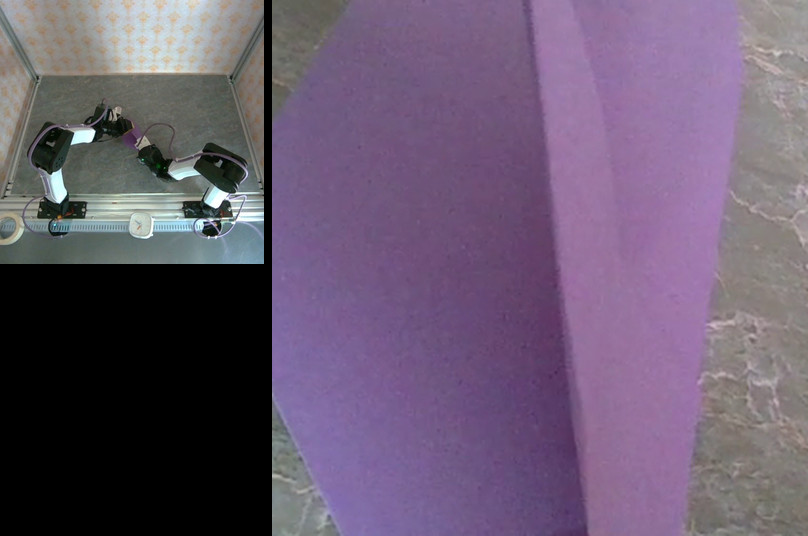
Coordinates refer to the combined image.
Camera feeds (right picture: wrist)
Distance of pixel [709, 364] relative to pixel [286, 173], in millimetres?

91 mm

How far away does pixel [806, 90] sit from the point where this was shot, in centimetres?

19.6 cm

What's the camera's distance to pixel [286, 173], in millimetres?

151 mm

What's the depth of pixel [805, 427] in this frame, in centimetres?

13.9 cm

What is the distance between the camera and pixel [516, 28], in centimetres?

18.7 cm

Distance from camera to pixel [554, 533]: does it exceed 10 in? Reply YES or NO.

NO

